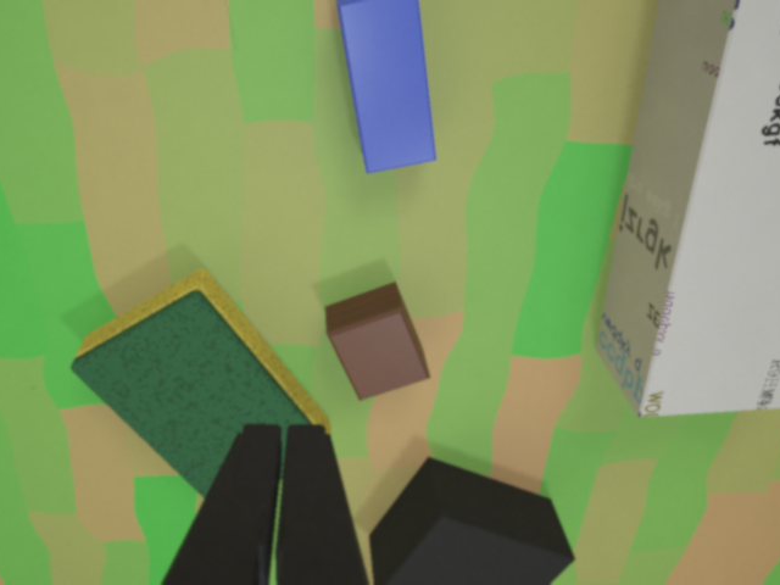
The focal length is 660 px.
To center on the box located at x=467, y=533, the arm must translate right.
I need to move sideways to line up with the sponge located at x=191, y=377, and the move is 5 cm left.
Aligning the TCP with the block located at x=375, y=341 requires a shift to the right.
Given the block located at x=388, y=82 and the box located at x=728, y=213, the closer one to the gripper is the block.
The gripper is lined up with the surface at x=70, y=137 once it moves 9 cm left and 3 cm up.
